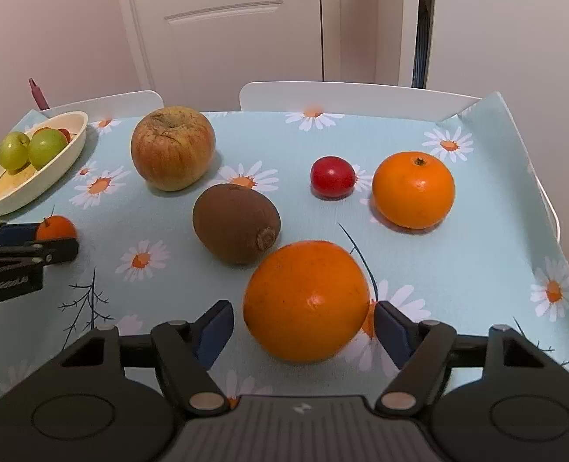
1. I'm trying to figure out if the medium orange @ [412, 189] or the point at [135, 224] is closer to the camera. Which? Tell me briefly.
The medium orange @ [412, 189] is closer.
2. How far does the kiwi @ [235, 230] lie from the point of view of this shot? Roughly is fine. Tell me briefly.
19 cm from the camera.
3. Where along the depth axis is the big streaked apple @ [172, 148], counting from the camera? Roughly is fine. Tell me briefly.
23 cm from the camera.
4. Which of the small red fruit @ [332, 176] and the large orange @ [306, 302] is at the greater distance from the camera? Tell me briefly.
The small red fruit is the more distant one.
